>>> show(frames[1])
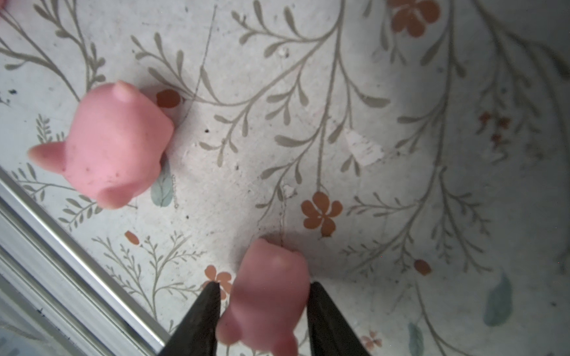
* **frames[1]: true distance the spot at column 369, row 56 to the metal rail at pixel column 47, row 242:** 184 millimetres
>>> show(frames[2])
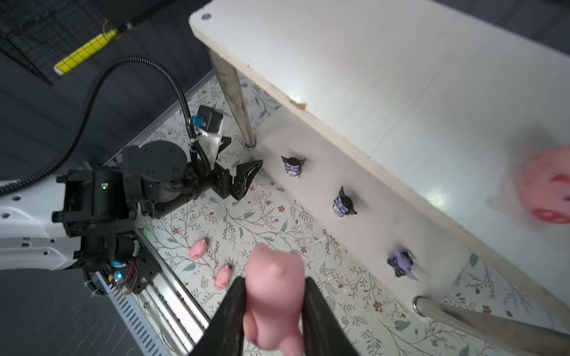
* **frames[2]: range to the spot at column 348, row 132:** 170 millimetres
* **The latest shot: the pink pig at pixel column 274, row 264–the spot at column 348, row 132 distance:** 129 millimetres
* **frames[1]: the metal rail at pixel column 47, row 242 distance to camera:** 114 millimetres
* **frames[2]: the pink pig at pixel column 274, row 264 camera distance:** 79 millimetres
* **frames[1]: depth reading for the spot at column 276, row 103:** 84 millimetres
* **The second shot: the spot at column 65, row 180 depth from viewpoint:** 254 millimetres
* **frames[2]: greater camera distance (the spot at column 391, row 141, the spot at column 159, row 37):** the spot at column 159, row 37
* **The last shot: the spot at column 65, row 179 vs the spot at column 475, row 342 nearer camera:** the spot at column 65, row 179
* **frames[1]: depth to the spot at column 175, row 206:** 101 millimetres
